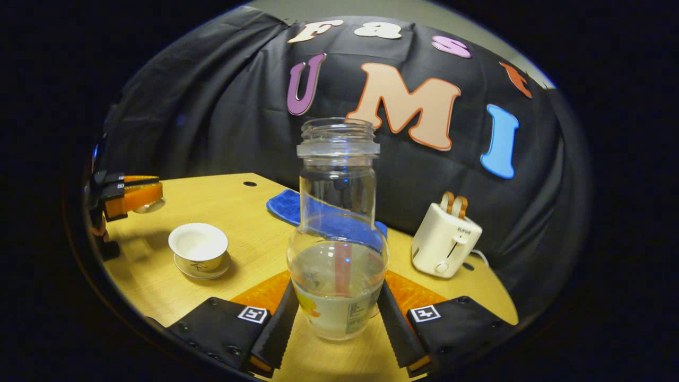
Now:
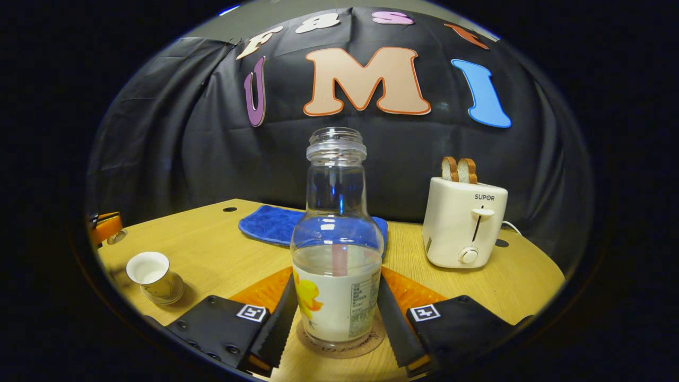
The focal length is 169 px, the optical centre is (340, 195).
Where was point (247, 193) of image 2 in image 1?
[267, 171]
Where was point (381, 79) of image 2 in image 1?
[420, 110]
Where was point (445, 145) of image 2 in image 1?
[451, 179]
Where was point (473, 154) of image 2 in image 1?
[471, 192]
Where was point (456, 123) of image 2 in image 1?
[466, 164]
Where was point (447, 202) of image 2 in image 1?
[437, 226]
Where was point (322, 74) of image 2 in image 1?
[371, 89]
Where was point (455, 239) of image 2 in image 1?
[435, 253]
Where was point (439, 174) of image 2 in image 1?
[438, 202]
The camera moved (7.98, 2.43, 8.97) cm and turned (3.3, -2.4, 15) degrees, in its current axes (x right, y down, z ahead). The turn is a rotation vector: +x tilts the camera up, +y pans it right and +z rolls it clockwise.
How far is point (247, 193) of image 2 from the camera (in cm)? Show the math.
Match in image 1: (267, 171)
Lens distortion: too large to triangulate
Depth: about 64.3 cm
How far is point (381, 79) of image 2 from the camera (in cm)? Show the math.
Match in image 1: (420, 110)
Lens distortion: too large to triangulate
Depth: about 37.5 cm
